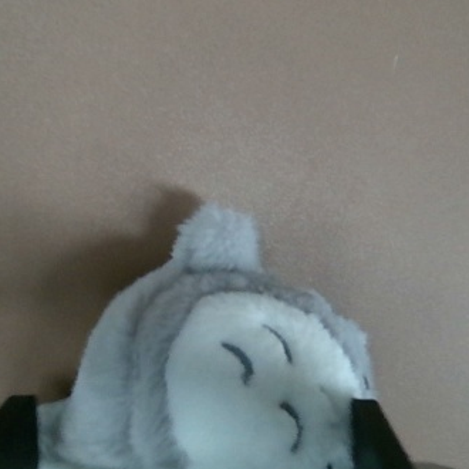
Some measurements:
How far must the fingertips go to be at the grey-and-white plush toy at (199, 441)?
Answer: 3.2 cm
